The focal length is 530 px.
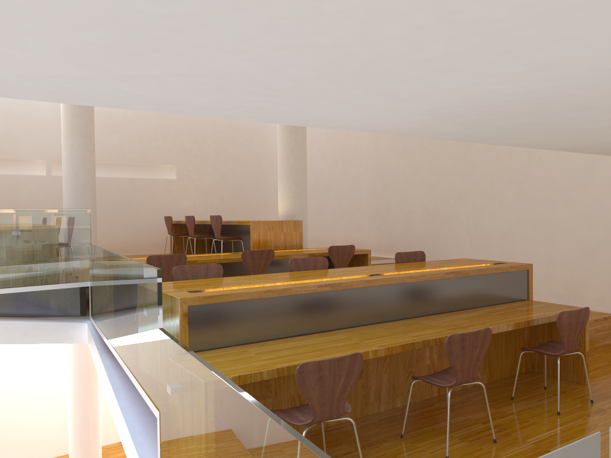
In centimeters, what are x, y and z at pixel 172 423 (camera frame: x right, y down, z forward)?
(-65, 96, 260)

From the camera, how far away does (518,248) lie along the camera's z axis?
250 inches

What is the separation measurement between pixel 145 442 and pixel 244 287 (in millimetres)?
1125

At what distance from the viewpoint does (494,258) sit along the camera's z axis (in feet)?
21.8

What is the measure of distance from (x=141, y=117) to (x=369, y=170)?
166 inches

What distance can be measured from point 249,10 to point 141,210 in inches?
375

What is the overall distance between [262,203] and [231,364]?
8273 mm

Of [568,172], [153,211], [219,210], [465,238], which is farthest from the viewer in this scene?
[219,210]

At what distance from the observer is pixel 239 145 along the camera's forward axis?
1057cm

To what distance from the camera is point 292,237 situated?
6.99 meters

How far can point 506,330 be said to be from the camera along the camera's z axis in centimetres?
360

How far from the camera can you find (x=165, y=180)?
977cm

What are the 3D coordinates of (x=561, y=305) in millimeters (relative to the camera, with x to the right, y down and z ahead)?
(2075, 622, 4294)

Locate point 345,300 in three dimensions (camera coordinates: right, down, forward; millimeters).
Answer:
(265, 475, 3528)

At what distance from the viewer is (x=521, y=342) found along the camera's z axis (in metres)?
4.49

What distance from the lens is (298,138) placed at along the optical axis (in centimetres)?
752

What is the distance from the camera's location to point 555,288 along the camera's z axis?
5957 millimetres

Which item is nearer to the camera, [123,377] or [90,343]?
[123,377]

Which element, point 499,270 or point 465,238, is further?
point 465,238

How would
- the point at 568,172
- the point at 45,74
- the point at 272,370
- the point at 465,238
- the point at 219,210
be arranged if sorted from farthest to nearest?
the point at 219,210 > the point at 465,238 > the point at 568,172 > the point at 272,370 > the point at 45,74

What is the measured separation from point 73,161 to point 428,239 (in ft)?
16.5

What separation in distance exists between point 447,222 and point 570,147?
19.2 feet

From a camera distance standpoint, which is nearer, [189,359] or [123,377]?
[189,359]
